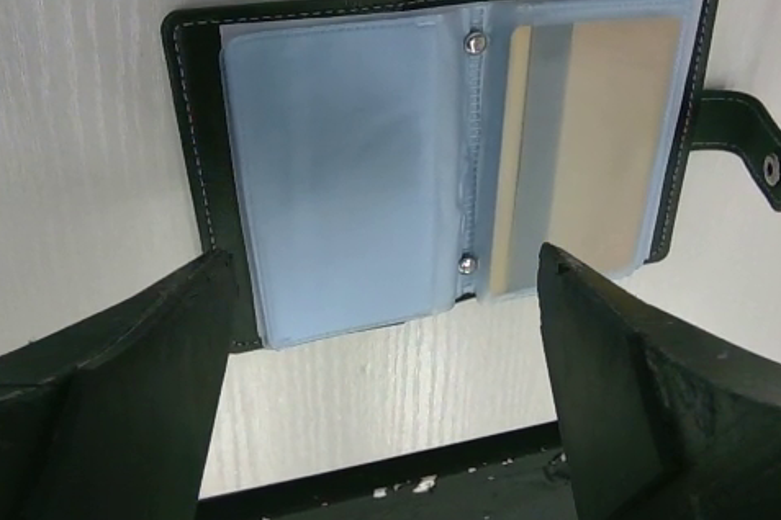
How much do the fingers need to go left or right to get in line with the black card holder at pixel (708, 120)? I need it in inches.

Estimate: 4.1 in to the right.

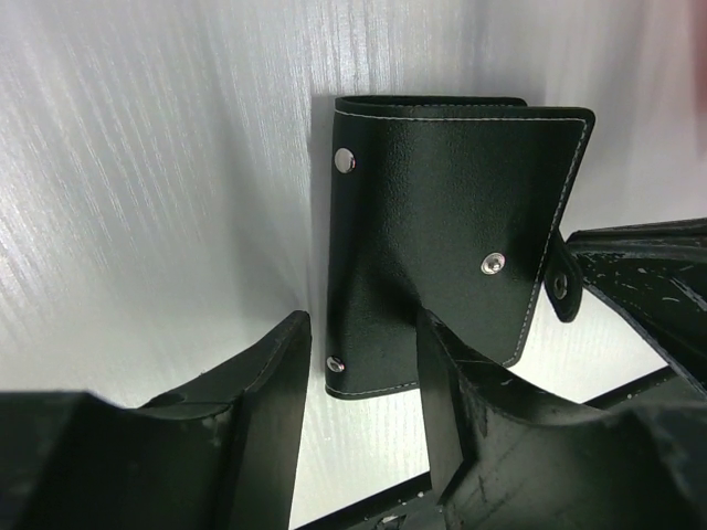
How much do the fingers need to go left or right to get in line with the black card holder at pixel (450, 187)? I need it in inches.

Estimate: 1.0 in to the right.

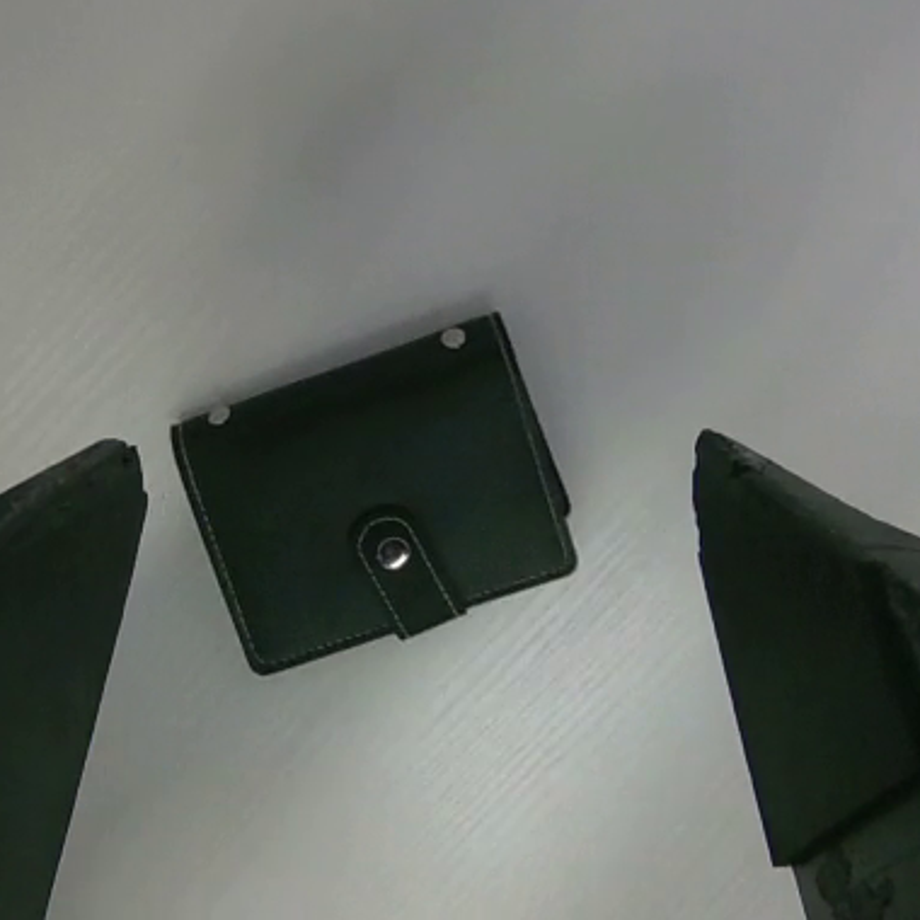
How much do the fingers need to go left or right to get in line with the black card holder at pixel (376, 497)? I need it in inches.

Estimate: 0.4 in to the left.

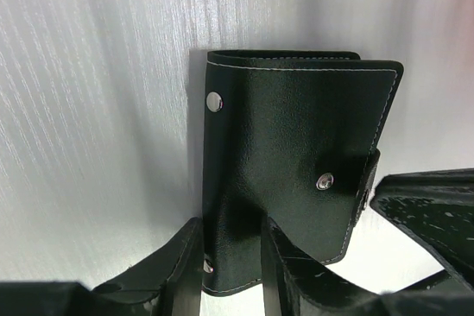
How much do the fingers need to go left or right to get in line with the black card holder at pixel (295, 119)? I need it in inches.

Estimate: 0.9 in to the right.

